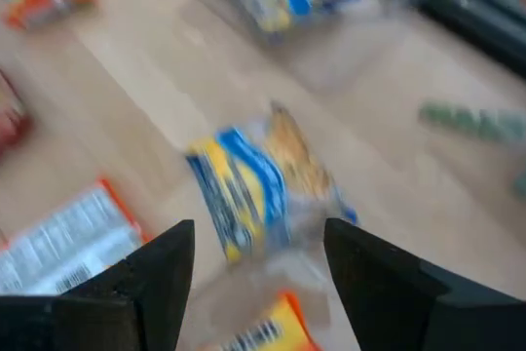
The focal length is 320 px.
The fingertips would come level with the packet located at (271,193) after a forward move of 14.5 centimeters.
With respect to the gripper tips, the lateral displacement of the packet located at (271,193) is 2.4 centimeters to the right.
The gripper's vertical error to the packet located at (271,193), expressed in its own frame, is 4.9 centimeters down.
